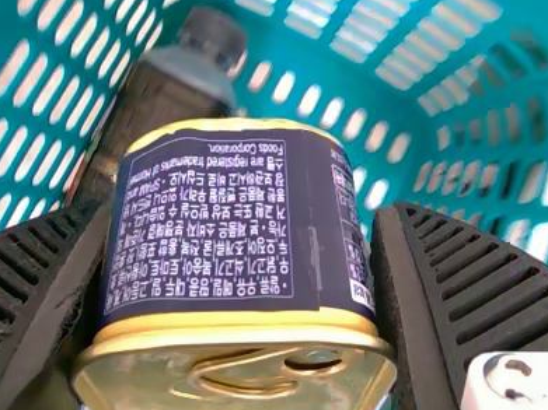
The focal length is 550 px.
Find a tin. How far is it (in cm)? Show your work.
Position in the image: (237, 363)
Opposite edges: (103, 300), (372, 300)
Size in pixels = 372 − 103 = 269 px
True size ≈ 4.7 cm
Depth = focal length × true size / size in pixels = 550 × 4.7 / 269 = 9.6 cm
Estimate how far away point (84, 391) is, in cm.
9.3
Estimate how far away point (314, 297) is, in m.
0.092
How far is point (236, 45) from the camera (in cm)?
33.6
